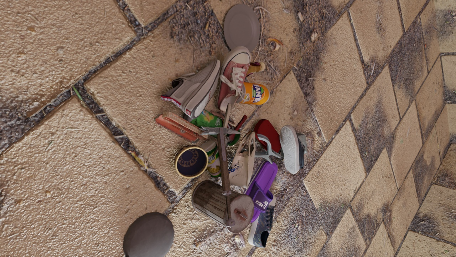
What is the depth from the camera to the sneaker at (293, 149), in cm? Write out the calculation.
Edge pixels: (287, 125), (295, 174)
Real size parallel to the image plane ≈ 20.9 cm
Apparent size = √((295 - 287)² + (174 - 125)²) = 50 px
Focal length ≈ 330 px
Distance from the camera = focal length × real size / apparent size = 330 × 20.9 / 50 = 137.9 cm
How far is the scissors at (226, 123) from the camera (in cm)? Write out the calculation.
Edge pixels: (211, 110), (230, 142)
Real size parallel to the image plane ≈ 12.8 cm
Apparent size = √((230 - 211)² + (142 - 110)²) = 37 px
Distance from the camera = focal length × real size / apparent size = 330 × 12.8 / 37 = 114.2 cm
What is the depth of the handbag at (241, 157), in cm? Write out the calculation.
Edge pixels: (251, 131), (237, 186)
Real size parallel to the image plane ≈ 20.4 cm
Apparent size = √((251 - 237)² + (186 - 131)²) = 57 px
Distance from the camera = focal length × real size / apparent size = 330 × 20.4 / 57 = 118.1 cm
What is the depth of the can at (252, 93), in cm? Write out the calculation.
Edge pixels: (239, 97), (267, 101)
Real size parallel to the image plane ≈ 10.7 cm
Apparent size = √((267 - 239)² + (101 - 97)²) = 28 px
Distance from the camera = focal length × real size / apparent size = 330 × 10.7 / 28 = 126.1 cm
